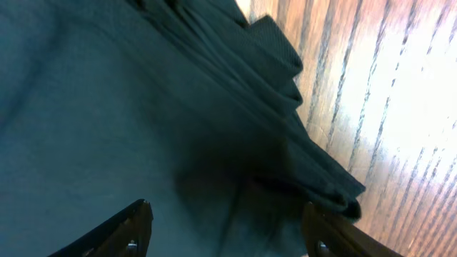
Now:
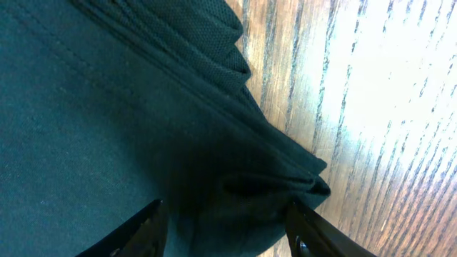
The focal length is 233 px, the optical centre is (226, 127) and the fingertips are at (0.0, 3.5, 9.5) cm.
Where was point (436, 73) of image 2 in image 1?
out of view
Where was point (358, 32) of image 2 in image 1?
[399, 70]
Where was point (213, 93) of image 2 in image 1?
[270, 116]
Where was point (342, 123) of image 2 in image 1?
[378, 147]
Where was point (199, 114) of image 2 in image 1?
[253, 127]
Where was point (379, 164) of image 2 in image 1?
[410, 186]
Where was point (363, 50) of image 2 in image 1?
[401, 85]
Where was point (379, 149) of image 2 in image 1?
[411, 172]
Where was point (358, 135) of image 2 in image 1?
[392, 158]
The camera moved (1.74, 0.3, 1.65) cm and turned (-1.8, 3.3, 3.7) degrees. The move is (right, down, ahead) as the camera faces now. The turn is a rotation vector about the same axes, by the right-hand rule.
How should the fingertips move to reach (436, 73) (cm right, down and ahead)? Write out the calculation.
Same point in image 1: out of view, so can't triangulate
Depth by eye ≈ 8.8 cm
Right of the camera = (x − centre x) × depth ÷ focal length = (436 − 226) × 8.8 ÷ 233 = 7.9 cm
Down from the camera = (y − centre y) × depth ÷ focal length = (73 − 127) × 8.8 ÷ 233 = -2.0 cm
Offset = (right, down, depth) − fingertips = (7.9, -2.0, 8.8) − (0.0, 3.5, 9.5) = (7.9, -5.5, -0.7) cm
If I closed now, would that point be between the fingertips? no
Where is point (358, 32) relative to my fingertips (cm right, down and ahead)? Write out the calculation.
Same point in image 1: (399, 70)
Lens distortion: small
Corrected for the turn = (399, 70) rotated by (1.8, -3.3, -3.7) degrees = (376, 54)
Disparity in y = 54 − 32 = 22 px
Pixels from centre = 54 − 127 = -73 px
Depth = (focal length × move down − pixels from centre × move ahead) ÷ disparity = (233 × 0.3 − (-73) × 1.65) ÷ 22 = (69.9 − (-120.45)) ÷ 22 = 190.35 ÷ 22 = 8.7 cm
Right of the camera = (x − centre x) × depth ÷ focal length = (358 − 226) × 8.7 ÷ 233 = 4.9 cm
Down from the camera = (y − centre y) × depth ÷ focal length = (32 − 127) × 8.7 ÷ 233 = -3.5 cm
Offset = (right, down, depth) − fingertips = (4.9, -3.5, 8.7) − (0.0, 3.5, 9.5) = (4.9, -7.0, -0.8) cm
If I closed now, would that point be between the fingertips? no
